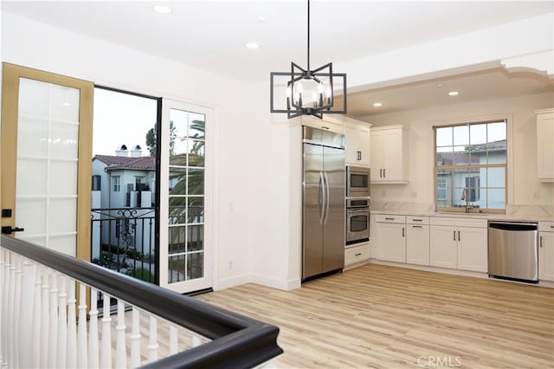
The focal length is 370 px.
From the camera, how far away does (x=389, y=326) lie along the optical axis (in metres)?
3.42

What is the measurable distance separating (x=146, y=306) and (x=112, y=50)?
11.1ft

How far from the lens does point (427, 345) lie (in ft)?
9.81

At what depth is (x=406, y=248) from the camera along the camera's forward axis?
19.9 feet

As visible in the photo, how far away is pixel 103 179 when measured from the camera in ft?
21.0

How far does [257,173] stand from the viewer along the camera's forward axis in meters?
5.04

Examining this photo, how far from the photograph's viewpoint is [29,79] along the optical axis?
3.16 meters

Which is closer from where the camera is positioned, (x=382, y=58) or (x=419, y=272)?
(x=382, y=58)

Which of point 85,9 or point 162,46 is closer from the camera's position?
point 85,9

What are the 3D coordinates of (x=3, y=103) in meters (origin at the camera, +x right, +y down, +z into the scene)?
(-2.19, -0.65, 2.97)

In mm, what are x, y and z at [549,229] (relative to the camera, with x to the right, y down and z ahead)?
(3562, 595, 4867)

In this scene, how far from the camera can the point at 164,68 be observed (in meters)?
4.15

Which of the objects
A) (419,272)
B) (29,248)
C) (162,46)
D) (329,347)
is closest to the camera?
(29,248)

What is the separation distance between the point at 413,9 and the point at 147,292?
2.92 m

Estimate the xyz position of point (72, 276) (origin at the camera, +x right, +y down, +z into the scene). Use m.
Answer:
(-0.82, 0.37, 1.49)

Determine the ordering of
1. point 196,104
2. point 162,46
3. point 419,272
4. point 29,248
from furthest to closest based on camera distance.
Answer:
1. point 419,272
2. point 196,104
3. point 162,46
4. point 29,248

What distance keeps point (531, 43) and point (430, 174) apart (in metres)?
3.55

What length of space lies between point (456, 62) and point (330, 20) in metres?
1.30

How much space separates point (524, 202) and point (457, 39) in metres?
3.31

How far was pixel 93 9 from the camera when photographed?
2986mm

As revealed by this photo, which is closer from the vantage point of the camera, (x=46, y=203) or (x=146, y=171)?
(x=46, y=203)

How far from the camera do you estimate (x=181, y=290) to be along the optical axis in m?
4.33

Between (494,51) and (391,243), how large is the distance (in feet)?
12.0
